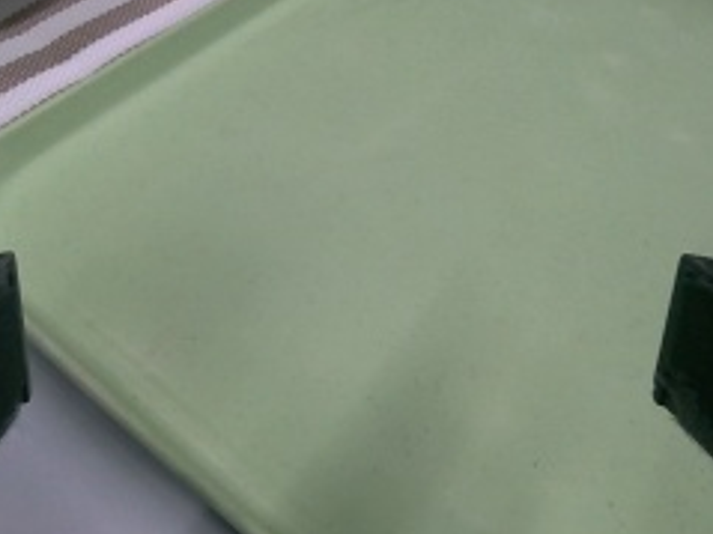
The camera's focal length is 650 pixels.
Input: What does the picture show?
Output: A close view of a pale green tray between two dark gripper fingers, with striped material at the top left.
Input: please estimate depth for the green tray at pixel (484, 174)
Tell me briefly.
Output: About 21.6 centimeters.
Input: Depth estimate for the surface at (553, 49), please. Tell me briefly.
Output: It's roughly 26.4 centimeters from the lens.
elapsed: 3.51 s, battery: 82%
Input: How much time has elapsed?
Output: The elapsed time is 3.51 s.
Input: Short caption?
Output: Gripper above a green tray
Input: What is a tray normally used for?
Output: Holding or carrying items
Input: Say the depth of the surface at (517, 123). Tell me briefly.
Output: Estimated at 23.4 centimeters.
